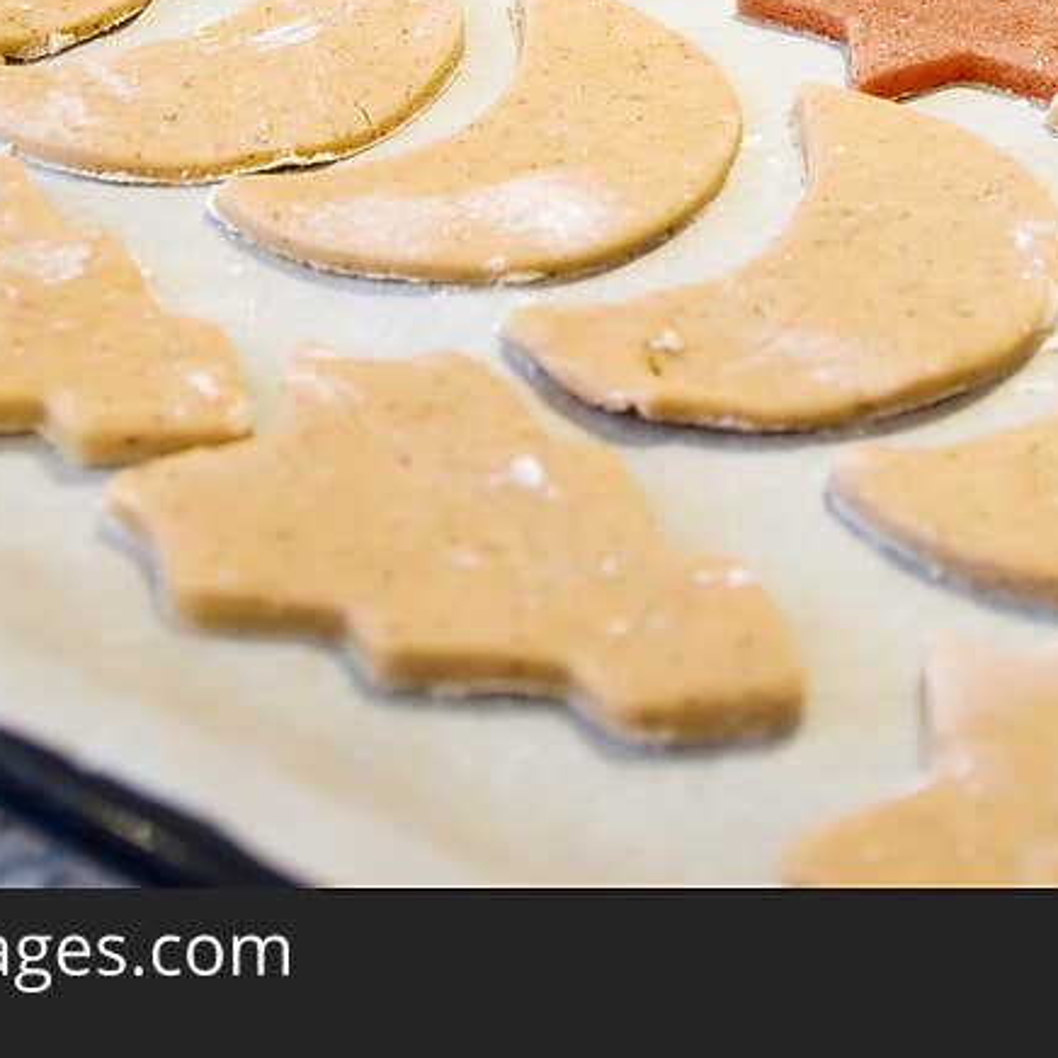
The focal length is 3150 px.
Seen from the camera, the spot at 743,780 lies at a depth of 297 mm.
From the viewpoint of this photo, the spot at 6,680 is 295 mm away.
Looking through the camera, the raw cookie dough shape at 462,556 is about 309 mm away.
The distance between the lens and the spot at 88,583 is 312 mm.
The spot at 484,275 appears at a camera distance of 351 mm.
Straight-line distance, the spot at 743,780 to the raw cookie dough shape at 462,556: 36 mm.
